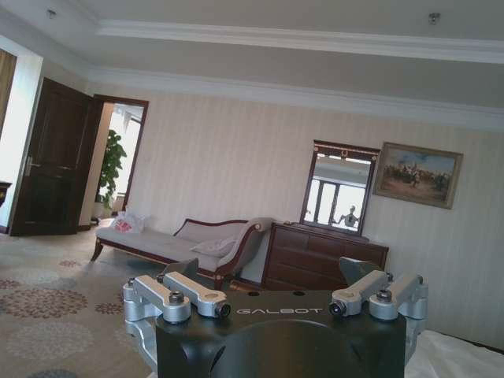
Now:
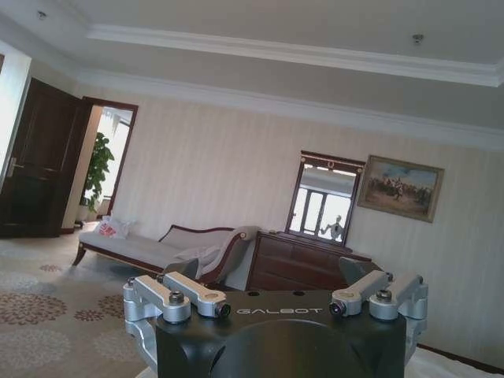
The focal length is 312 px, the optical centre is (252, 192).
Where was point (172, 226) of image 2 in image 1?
[187, 220]
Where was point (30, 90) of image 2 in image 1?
[43, 89]
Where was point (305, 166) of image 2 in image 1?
[318, 156]
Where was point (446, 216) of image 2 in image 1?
[466, 202]
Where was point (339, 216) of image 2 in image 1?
[353, 206]
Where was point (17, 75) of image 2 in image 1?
[30, 75]
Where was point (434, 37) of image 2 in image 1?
[451, 15]
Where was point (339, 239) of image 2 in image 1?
[355, 229]
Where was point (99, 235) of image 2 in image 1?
[115, 231]
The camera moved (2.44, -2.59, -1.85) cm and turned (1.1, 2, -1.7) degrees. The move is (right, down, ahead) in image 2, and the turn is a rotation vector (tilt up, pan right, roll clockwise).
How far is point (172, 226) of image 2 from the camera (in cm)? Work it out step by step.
Same point in image 1: (187, 220)
Lens distortion: small
Without the rotation = (187, 220) rotated by (-1.1, -2, 1.7) degrees = (175, 224)
Shift in x = 175 - 172 = 3 px, too small to triangulate
Depth ~ 380.2 cm
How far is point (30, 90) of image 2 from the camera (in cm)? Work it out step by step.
Same point in image 1: (43, 89)
Lens distortion: small
Without the rotation = (43, 89) rotated by (-1.1, -2, 1.7) degrees = (31, 87)
Shift in y = 87 - 90 = -3 px, too small to triangulate
Depth ~ 355.5 cm
